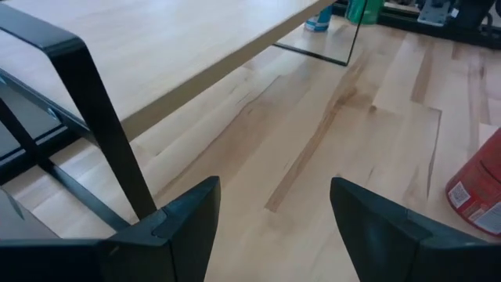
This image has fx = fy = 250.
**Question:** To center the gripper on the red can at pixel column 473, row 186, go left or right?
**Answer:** right

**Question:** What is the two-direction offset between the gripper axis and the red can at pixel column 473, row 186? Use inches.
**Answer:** right 7.0 inches and down 2.0 inches

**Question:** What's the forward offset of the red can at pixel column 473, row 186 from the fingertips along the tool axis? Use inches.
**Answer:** 3.6 inches

